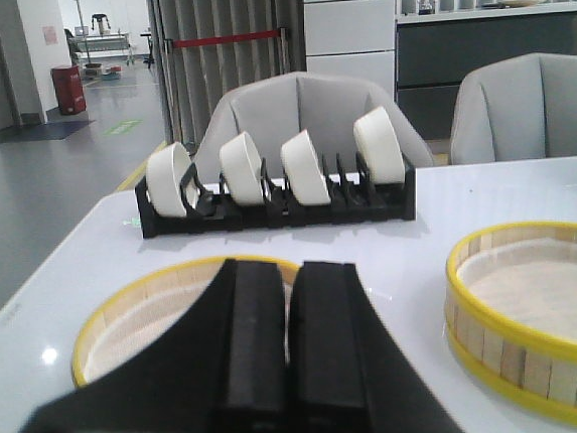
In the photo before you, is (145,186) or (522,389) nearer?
(522,389)

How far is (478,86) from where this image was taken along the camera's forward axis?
41.47 inches

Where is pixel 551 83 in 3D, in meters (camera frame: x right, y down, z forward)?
(0.570, -0.290, 1.063)

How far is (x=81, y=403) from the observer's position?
0.218 ft

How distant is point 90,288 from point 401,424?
0.605 metres

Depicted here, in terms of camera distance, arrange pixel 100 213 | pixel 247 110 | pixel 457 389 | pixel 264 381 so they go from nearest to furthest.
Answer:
pixel 264 381 < pixel 457 389 < pixel 100 213 < pixel 247 110

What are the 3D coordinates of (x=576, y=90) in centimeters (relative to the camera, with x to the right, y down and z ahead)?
(60.2, -26.4, 102.5)

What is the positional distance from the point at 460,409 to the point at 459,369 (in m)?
0.045

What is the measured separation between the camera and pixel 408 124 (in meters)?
0.976

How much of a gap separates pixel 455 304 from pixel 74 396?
0.414 metres

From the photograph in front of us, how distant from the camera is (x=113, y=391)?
0.229ft

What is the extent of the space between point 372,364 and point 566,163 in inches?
37.63

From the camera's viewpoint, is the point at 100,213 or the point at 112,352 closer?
the point at 112,352

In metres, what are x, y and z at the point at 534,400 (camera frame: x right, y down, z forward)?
(0.185, 0.138, 0.385)

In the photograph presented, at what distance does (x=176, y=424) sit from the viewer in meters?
0.065

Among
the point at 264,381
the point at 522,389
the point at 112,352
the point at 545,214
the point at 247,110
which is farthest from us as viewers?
the point at 247,110

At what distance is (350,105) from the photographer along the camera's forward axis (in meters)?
1.023

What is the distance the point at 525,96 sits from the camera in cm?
106.6

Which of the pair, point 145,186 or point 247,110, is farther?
point 247,110

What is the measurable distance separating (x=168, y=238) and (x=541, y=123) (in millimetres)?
833

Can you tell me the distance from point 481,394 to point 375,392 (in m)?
0.384

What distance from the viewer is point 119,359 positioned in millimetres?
448

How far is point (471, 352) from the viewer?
1.398 ft
